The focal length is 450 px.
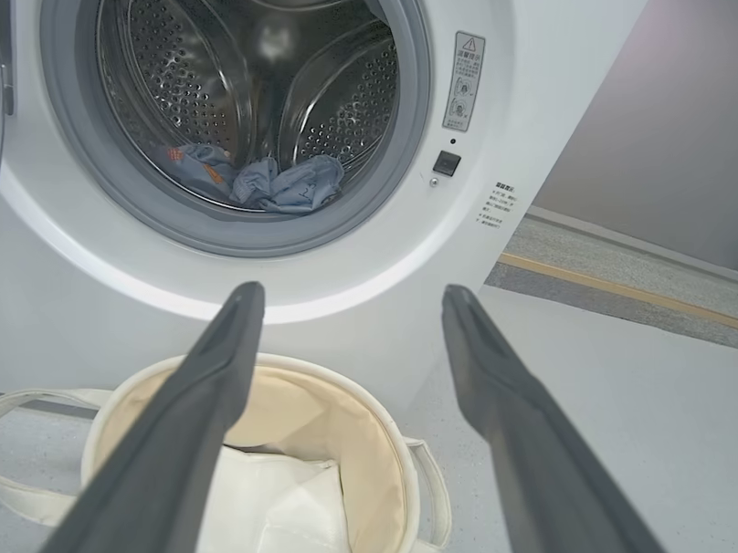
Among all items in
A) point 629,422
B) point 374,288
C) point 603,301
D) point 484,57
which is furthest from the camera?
point 603,301

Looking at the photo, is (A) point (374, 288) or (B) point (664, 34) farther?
(B) point (664, 34)

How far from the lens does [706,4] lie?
3.753ft

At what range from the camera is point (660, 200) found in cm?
151.4

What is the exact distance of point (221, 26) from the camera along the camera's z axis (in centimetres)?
66.1

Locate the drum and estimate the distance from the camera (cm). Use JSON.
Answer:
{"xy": [261, 48], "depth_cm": 68.2}

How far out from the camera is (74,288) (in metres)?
0.48

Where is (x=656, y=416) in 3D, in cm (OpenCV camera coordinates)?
(67.9, 33.2, 106.8)

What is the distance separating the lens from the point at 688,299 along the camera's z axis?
1402 millimetres

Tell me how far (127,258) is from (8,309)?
0.507 feet

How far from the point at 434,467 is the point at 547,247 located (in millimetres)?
957

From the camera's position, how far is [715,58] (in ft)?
4.04

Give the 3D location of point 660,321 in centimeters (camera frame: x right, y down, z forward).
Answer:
(91.2, 14.2, 139.8)

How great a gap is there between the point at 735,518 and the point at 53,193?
1.26 m

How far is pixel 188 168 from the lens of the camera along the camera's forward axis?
1.646 ft

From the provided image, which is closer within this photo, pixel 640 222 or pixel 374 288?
pixel 374 288

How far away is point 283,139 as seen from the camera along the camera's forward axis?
76.9cm

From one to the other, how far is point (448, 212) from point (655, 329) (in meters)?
1.26
